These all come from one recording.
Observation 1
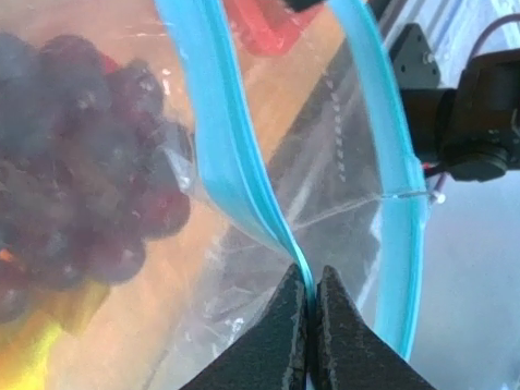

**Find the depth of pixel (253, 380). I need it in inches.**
3.5 in

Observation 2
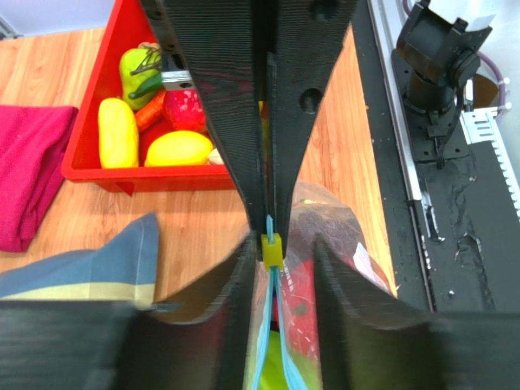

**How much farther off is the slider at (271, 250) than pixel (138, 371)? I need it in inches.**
4.2 in

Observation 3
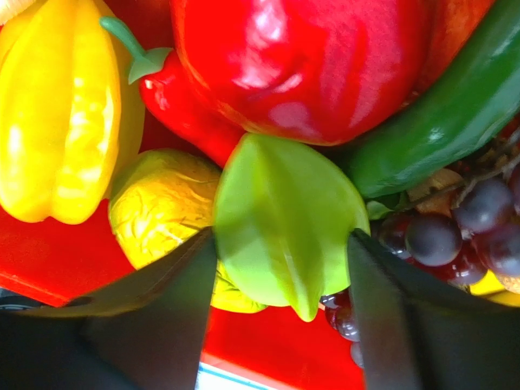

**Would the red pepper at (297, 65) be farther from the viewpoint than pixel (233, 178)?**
no

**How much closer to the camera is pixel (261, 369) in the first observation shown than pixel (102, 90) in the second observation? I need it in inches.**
16.5 in

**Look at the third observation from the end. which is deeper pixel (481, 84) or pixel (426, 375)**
pixel (426, 375)

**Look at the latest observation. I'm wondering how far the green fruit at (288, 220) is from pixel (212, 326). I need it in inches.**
4.4 in

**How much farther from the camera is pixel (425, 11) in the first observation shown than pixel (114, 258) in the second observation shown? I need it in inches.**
9.9 in

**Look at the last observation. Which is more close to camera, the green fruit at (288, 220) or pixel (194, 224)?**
the green fruit at (288, 220)

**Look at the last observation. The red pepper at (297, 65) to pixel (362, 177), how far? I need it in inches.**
2.0 in

